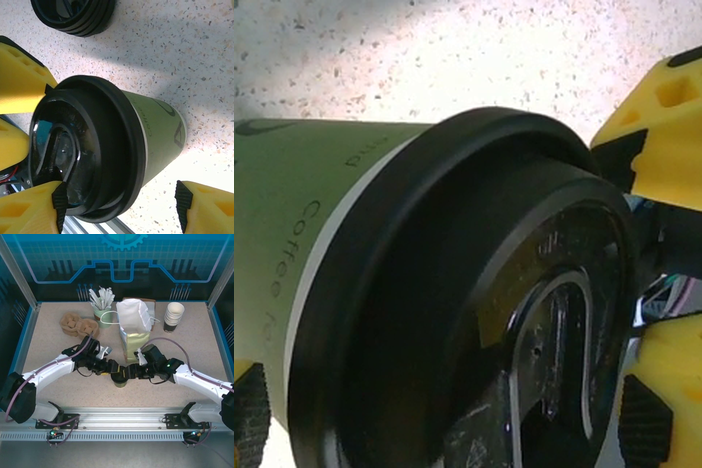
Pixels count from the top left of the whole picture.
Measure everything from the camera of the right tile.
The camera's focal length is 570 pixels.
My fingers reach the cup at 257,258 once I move three centimetres to the left, one centimetre up and two centimetres forward.
